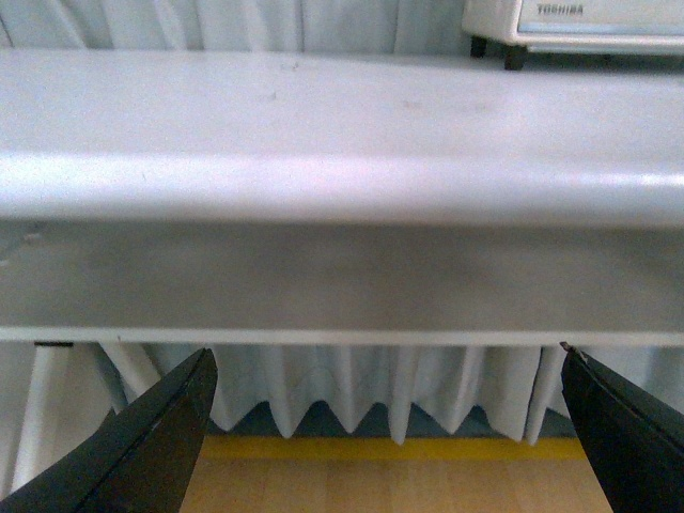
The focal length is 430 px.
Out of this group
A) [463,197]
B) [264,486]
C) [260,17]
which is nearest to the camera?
[463,197]

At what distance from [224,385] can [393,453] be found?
370 mm

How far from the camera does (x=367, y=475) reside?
84.0 cm

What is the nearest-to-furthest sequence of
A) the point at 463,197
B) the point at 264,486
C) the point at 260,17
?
1. the point at 463,197
2. the point at 260,17
3. the point at 264,486

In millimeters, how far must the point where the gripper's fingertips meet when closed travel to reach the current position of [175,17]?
546

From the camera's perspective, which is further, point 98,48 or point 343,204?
point 98,48

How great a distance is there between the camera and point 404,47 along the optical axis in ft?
1.689

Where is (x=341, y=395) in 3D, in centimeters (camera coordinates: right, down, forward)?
(0.0, 27.0, 86.3)

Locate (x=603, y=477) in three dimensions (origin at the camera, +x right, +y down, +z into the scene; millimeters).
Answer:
(53, 44, 86)

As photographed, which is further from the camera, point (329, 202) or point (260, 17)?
point (260, 17)

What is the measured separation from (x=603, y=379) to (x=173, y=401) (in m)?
0.084

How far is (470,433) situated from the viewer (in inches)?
35.31

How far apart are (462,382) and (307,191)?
714 mm

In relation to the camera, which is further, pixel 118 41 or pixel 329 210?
pixel 118 41

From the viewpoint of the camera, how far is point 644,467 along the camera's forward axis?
74 mm

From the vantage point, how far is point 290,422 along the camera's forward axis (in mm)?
875

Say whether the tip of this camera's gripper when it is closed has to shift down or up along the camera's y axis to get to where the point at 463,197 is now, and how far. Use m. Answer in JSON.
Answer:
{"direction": "up", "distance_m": 0.051}

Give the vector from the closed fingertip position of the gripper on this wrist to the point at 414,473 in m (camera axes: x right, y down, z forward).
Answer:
(0.136, 0.399, 0.742)

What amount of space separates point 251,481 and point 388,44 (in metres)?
0.791

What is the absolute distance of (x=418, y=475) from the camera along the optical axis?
842 millimetres

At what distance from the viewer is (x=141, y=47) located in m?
0.512

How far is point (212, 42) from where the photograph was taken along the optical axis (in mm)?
509

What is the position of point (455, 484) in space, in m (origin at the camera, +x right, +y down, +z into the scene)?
(0.224, 0.435, 0.830)

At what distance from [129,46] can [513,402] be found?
32.79 inches

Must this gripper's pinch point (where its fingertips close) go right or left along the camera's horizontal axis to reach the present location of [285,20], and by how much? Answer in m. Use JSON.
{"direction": "left", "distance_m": 0.075}

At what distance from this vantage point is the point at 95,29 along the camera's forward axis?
50.4 cm
